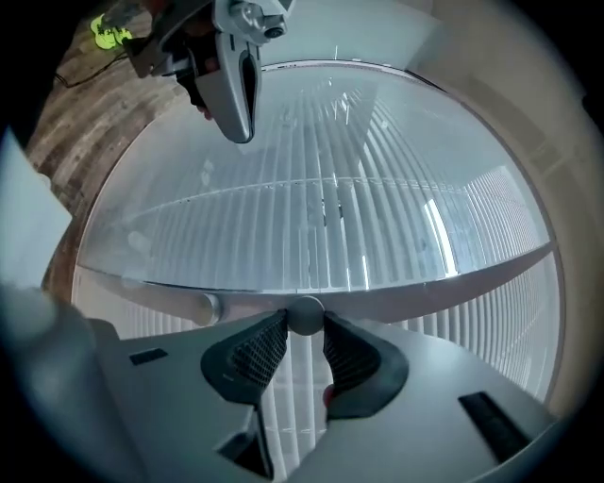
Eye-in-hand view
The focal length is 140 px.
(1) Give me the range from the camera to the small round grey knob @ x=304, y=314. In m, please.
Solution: 0.109
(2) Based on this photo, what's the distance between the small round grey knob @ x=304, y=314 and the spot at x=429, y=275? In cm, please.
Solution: 14.6
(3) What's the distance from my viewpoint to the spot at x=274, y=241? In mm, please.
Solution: 160
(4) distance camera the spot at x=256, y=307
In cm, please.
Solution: 11.6
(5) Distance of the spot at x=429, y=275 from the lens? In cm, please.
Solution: 12.8
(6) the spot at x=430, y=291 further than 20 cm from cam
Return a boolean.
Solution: false
